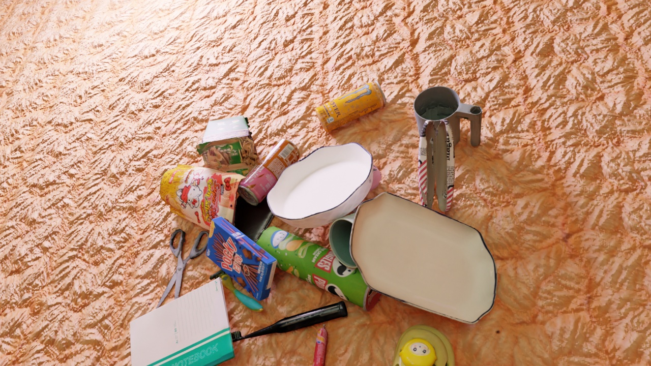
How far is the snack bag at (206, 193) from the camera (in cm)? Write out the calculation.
Edges: (160, 186), (235, 204)
True size across the view ≈ 15.9 cm
Size in pixels = √((235 − 160)² + (204 − 186)²) = 77 px
Focal length ≈ 470 px
Depth = focal length × true size ÷ size in pixels = 470 × 15.9 ÷ 77 = 97.1 cm
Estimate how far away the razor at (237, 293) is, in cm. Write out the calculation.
Edges: (214, 273), (262, 310)
True size across the view ≈ 11.1 cm
Size in pixels = √((262 − 214)² + (310 − 273)²) = 61 px
Depth = focal length × true size ÷ size in pixels = 470 × 11.1 ÷ 61 = 85.5 cm
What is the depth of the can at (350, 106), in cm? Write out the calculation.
Edges: (320, 121), (383, 91)
True size across the view ≈ 15.0 cm
Size in pixels = √((383 − 320)² + (121 − 91)²) = 70 px
Depth = focal length × true size ÷ size in pixels = 470 × 15.0 ÷ 70 = 100.7 cm
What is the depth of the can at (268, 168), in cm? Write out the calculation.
Edges: (295, 145), (243, 199)
True size across the view ≈ 15.2 cm
Size in pixels = √((295 − 243)² + (199 − 145)²) = 75 px
Depth = focal length × true size ÷ size in pixels = 470 × 15.2 ÷ 75 = 95.3 cm
